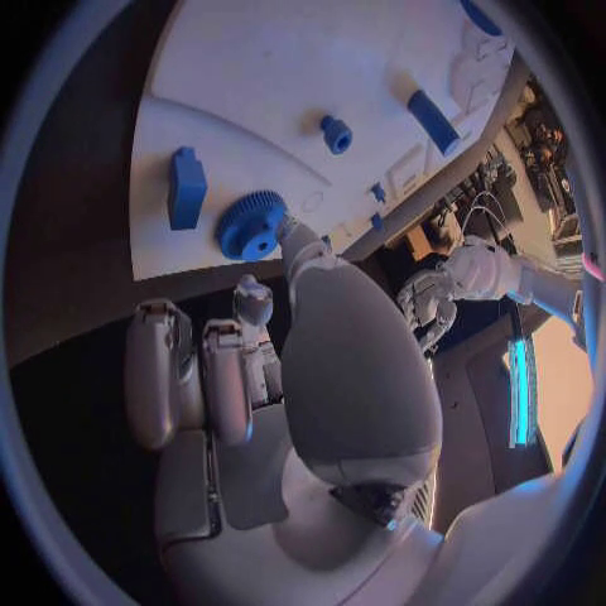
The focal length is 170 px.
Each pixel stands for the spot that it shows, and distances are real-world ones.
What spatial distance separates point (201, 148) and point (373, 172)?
16.6 cm

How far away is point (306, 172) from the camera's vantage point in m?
0.113

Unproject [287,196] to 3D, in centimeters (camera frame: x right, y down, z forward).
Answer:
(-0.9, -6.9, 12.8)

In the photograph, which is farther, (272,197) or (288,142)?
(272,197)

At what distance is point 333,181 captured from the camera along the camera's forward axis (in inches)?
5.38

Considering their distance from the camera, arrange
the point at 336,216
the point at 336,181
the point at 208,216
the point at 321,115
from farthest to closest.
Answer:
the point at 336,216 → the point at 336,181 → the point at 208,216 → the point at 321,115

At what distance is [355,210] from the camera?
0.722ft

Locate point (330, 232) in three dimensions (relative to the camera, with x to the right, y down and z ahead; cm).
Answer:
(4.8, -8.5, 24.8)

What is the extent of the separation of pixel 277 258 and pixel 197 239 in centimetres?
12.7

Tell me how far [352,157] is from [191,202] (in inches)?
4.85

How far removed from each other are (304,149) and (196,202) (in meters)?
0.063

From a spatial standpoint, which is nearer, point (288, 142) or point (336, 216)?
point (288, 142)

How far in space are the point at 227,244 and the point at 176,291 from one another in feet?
0.296

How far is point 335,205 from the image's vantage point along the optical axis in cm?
18.1

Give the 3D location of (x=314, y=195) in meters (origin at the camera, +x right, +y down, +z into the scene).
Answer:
(0.015, -0.080, 0.144)

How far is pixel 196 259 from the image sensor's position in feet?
0.423

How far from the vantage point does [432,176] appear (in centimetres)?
23.7

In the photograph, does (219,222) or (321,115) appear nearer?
(321,115)

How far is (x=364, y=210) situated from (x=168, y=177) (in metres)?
0.251

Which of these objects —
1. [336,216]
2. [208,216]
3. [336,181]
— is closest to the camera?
[208,216]

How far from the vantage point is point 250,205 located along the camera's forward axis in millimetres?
105

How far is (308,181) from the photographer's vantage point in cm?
12.3

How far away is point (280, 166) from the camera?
0.097m
